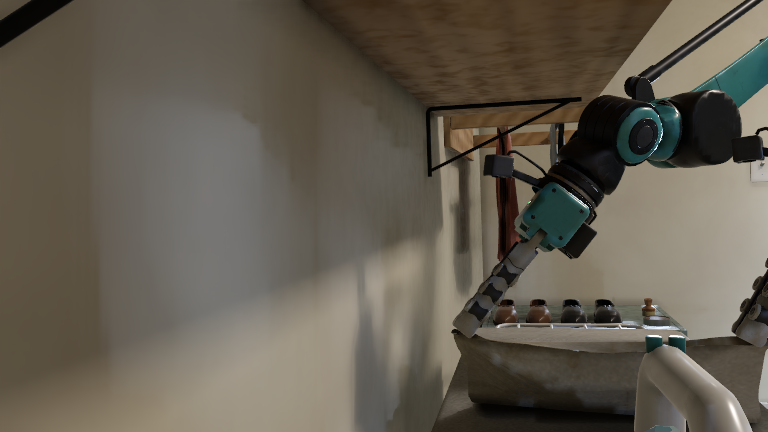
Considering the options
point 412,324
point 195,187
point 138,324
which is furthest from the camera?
point 412,324

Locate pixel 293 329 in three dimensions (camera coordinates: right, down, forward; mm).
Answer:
(-67, 85, 476)

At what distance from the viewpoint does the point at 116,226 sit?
0.27 meters

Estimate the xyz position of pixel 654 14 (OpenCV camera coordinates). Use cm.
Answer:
(25.0, -18.6, 59.0)

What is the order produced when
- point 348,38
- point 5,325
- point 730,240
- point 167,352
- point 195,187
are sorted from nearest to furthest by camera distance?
point 5,325 → point 167,352 → point 195,187 → point 348,38 → point 730,240

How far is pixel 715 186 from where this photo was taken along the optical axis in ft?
7.63

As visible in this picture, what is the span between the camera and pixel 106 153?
0.27m

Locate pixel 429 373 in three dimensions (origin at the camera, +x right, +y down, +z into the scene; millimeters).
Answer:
(79, 274, 1112)

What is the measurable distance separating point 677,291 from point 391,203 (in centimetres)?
189.6

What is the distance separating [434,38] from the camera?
65.1cm

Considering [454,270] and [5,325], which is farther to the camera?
[454,270]

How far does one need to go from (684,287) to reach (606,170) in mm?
1952

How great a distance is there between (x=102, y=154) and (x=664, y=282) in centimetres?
242.4

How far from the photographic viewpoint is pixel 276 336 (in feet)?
1.46

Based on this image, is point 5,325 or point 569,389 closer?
point 5,325

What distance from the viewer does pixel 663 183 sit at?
7.757 ft

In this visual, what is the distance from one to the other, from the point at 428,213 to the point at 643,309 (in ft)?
4.37

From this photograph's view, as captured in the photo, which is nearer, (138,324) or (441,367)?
(138,324)

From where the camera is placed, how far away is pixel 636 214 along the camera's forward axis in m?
2.39

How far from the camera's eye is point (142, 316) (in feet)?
0.95

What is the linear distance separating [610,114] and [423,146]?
0.49 meters

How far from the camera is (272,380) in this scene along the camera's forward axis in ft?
1.43

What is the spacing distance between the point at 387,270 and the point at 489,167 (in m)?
0.21
